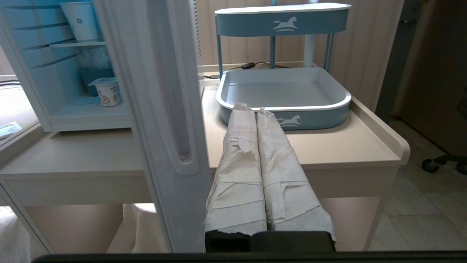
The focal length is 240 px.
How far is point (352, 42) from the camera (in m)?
0.996
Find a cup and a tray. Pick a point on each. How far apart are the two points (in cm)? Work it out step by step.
Cup: pixel (78, 10), depth ~ 57.9 cm
Tray: pixel (299, 92), depth ~ 75.7 cm
Difference across the image ~ 61.6 cm
Depth difference = 75.7 - 57.9 = 17.8 cm
Distance = sqrt(difference across the image**2 + depth difference**2) = sqrt(61.6**2 + 17.8**2) = 64.1 cm
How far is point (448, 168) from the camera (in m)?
1.695
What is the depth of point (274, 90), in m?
0.787
